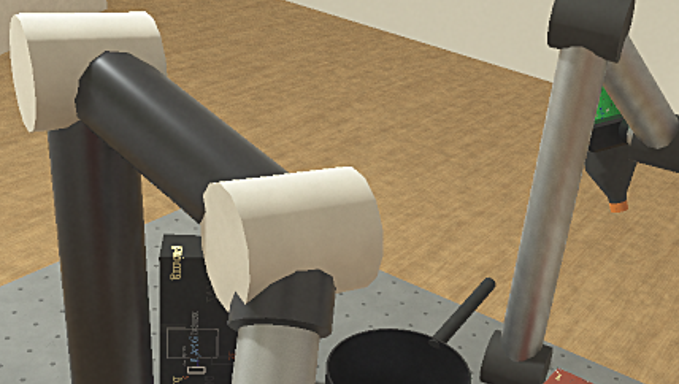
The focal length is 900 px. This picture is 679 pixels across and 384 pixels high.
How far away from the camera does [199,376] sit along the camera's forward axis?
1.301m

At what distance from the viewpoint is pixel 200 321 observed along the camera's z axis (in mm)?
1260

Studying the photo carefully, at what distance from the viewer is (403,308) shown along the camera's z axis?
157.4 centimetres

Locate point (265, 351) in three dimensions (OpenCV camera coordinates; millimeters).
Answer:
(-50, 109, 621)

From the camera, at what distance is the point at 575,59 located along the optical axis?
3.340 ft

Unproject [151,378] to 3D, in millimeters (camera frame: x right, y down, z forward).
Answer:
(-180, 181, 895)

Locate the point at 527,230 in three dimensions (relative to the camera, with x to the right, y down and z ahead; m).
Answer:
(0.239, 0.049, 1.126)

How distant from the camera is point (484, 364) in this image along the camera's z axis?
3.957 feet

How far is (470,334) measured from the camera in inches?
59.75

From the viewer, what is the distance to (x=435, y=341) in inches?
50.90

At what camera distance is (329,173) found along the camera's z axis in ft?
2.213

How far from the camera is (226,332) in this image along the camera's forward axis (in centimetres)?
127.1
